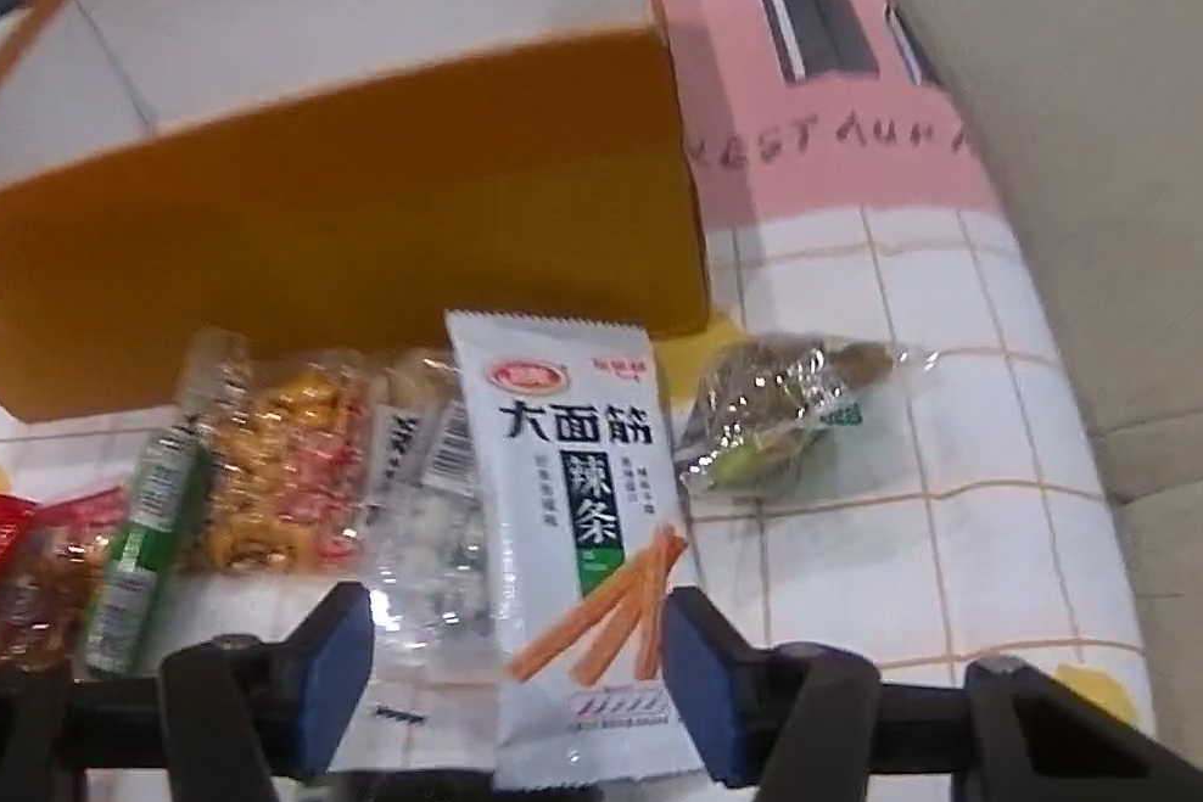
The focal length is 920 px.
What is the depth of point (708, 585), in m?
0.243
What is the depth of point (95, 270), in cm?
28.0
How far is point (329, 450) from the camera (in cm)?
27.2
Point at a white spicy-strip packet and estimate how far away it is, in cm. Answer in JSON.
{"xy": [588, 544], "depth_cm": 23.0}
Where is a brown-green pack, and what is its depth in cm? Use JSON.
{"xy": [789, 410], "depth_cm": 22.3}
